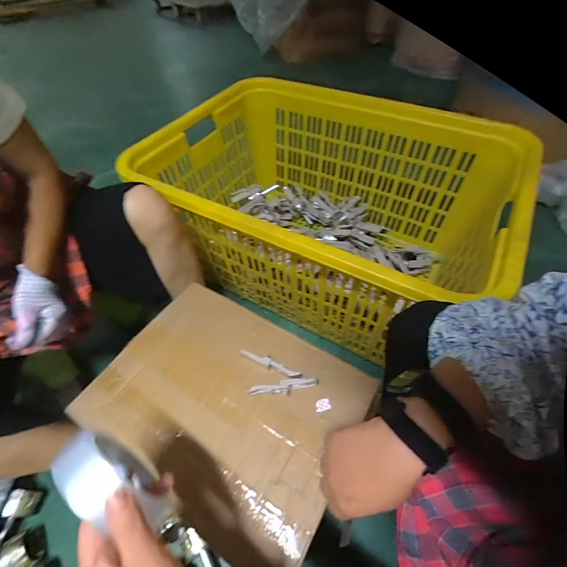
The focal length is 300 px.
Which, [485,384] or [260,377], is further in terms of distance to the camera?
[260,377]

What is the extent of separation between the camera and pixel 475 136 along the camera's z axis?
74.2 cm

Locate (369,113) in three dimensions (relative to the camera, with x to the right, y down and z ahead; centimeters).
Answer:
(24.3, -48.4, 84.8)

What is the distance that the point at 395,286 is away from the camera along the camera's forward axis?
0.449 metres

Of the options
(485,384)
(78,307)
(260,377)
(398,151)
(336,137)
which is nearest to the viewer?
(485,384)

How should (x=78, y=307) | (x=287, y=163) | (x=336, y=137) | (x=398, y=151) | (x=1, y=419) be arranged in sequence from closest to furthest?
(x=1, y=419), (x=78, y=307), (x=398, y=151), (x=336, y=137), (x=287, y=163)

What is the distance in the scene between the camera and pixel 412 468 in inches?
10.32

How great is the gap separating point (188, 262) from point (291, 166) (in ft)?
2.128

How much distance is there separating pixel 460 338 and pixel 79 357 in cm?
88.0

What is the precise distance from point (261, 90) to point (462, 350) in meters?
0.973

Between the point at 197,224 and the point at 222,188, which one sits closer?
the point at 197,224

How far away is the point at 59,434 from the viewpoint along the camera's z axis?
0.518 m

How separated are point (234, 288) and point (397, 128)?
2.107 ft

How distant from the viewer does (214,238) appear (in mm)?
698

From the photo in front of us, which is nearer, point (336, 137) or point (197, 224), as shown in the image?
point (197, 224)

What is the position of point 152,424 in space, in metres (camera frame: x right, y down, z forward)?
(-0.183, 0.197, 0.416)

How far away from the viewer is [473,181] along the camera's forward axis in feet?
2.703

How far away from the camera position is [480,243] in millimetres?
779

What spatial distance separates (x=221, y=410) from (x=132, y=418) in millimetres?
128

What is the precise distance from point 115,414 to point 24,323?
0.705 ft

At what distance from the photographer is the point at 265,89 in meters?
0.939

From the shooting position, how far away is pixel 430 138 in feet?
2.650

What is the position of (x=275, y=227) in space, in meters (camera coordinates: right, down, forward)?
(-0.013, -0.098, 0.521)
